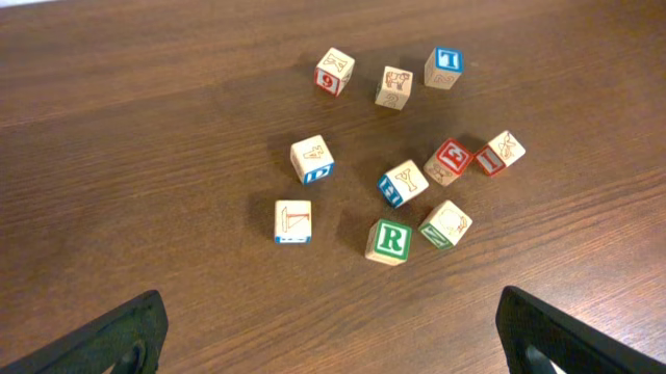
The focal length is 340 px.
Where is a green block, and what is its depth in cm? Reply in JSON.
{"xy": [438, 239], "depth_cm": 30.9}
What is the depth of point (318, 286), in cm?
29.5
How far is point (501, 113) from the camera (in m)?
0.39
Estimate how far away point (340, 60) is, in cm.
34.7
